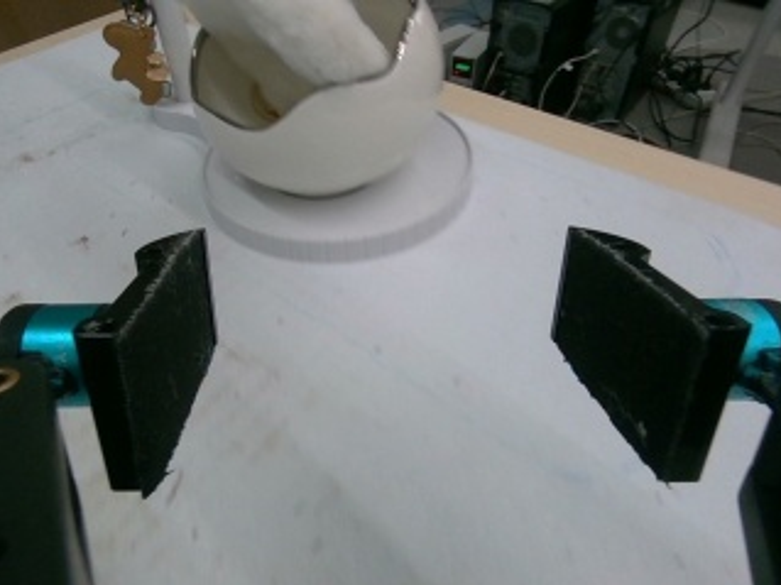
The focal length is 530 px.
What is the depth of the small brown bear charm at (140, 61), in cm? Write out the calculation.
Real size: about 3.4 cm
Opposite edges: (114, 68), (161, 56)
Size in the image = sqrt((161 - 114)^2 + (68 - 56)^2) = 49 px
Distance = focal length * real size / size in the image = 530 * 3.4 / 49 = 36.8 cm
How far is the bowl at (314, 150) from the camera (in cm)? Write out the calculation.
Real size: about 12.4 cm
Opposite edges: (201, 127), (441, 78)
Size in the image = sqrt((441 - 201)^2 + (127 - 78)^2) = 245 px
Distance = focal length * real size / size in the image = 530 * 12.4 / 245 = 26.8 cm
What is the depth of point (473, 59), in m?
1.601
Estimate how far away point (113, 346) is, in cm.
7.1
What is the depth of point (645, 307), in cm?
8.5
